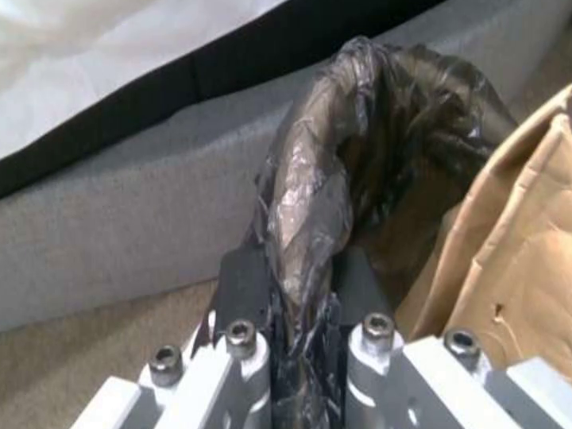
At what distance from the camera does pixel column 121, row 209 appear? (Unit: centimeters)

40.2 cm

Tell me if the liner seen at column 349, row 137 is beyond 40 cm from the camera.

No

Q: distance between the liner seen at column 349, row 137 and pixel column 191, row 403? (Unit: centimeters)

10.1 cm

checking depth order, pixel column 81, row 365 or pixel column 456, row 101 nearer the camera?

Pixel column 456, row 101

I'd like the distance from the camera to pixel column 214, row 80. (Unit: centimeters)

35.5 cm

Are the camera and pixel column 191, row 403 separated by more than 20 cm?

No

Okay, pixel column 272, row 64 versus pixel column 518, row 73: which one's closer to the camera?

Pixel column 272, row 64

